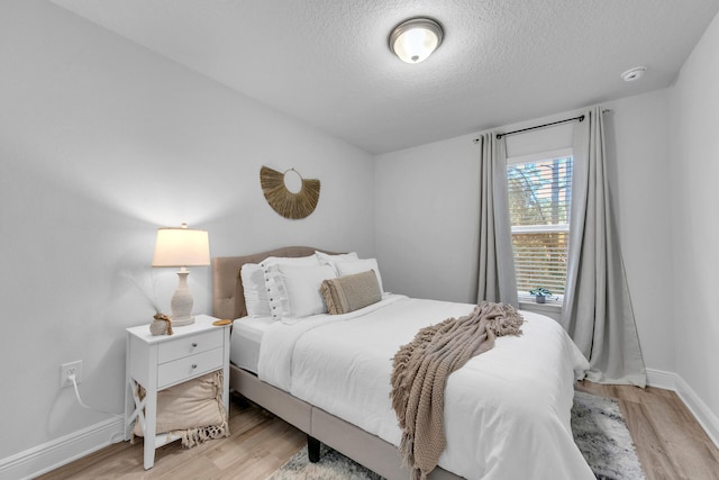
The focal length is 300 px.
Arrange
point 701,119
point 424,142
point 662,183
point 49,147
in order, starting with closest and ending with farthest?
point 49,147, point 701,119, point 662,183, point 424,142

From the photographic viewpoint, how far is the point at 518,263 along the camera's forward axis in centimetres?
314

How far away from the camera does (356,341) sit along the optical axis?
5.30 ft

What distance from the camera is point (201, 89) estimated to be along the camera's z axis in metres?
2.26

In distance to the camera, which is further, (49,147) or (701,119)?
(701,119)

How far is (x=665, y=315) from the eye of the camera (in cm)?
244

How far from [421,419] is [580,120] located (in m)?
2.98

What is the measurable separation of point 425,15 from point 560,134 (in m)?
2.01

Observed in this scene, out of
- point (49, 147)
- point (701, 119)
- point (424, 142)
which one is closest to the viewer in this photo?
point (49, 147)

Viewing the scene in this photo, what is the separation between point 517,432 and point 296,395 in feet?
3.74

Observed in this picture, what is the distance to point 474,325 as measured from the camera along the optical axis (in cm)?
182

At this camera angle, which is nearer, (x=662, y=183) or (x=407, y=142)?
(x=662, y=183)

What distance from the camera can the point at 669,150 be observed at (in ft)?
7.92

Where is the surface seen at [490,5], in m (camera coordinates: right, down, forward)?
(0.70, -1.26, 1.59)

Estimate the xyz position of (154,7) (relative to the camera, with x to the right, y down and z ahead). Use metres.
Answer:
(-1.12, -1.27, 1.63)

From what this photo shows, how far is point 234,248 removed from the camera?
246 cm

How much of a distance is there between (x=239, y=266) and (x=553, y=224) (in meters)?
2.96

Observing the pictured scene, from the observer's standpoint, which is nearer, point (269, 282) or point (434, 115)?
point (269, 282)

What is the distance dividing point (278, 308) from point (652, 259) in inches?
121

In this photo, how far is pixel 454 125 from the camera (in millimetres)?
3156

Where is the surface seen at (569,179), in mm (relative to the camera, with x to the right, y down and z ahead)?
(2023, -586, 2869)

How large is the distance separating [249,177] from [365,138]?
1.57m

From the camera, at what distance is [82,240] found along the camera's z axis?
169cm
